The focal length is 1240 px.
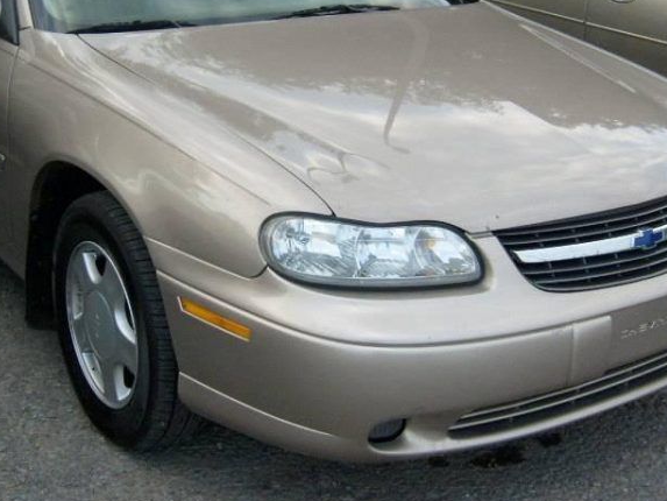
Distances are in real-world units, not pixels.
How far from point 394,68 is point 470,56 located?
0.30m

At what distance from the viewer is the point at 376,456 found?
290 cm

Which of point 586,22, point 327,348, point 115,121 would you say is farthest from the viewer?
point 586,22

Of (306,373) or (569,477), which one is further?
(569,477)

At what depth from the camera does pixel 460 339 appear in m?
2.79

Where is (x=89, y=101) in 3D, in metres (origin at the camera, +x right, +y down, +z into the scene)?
(-0.67, -0.41, 3.39)

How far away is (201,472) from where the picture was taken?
3.39m

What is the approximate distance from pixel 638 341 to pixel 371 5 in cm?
165

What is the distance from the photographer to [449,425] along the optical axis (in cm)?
292

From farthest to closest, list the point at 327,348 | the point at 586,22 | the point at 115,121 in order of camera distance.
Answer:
the point at 586,22 > the point at 115,121 > the point at 327,348

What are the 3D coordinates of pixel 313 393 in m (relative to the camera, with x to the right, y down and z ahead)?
(-0.04, 0.32, 2.80)

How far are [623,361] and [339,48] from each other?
1300 mm

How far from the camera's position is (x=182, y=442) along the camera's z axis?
3362 mm

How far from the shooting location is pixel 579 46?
13.6ft

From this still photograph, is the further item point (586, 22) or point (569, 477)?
point (586, 22)

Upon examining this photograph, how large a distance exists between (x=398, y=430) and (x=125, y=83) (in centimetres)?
122

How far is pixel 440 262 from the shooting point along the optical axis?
9.39ft

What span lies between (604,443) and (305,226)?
1238 mm

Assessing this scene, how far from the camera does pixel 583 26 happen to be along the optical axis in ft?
20.3

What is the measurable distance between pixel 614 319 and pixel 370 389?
25.0 inches

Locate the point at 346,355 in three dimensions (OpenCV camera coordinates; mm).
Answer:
(28, 232, 2748)

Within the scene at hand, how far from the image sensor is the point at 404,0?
4.27m

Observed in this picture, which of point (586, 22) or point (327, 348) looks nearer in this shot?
point (327, 348)
